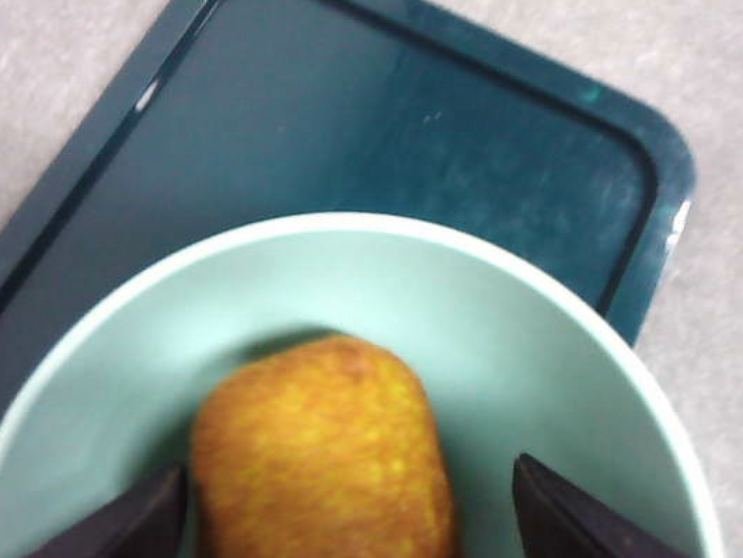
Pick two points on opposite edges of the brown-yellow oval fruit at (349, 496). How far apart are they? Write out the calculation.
True size ≈ 5.0 cm
Endpoints: (194, 500), (452, 495)
Size in pixels = √((452 - 194)² + (500 - 495)²) = 258 px
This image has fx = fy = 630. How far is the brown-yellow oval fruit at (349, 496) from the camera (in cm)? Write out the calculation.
Depth = focal length × true size / size in pixels = 630 × 5.0 / 258 = 12.2 cm
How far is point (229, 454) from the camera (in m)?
0.120
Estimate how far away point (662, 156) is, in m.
0.186
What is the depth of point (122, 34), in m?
0.200
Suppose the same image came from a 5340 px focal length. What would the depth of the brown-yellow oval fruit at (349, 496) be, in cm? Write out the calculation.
Depth = focal length × true size / size in pixels = 5340 × 5.0 / 258 = 103.5 cm
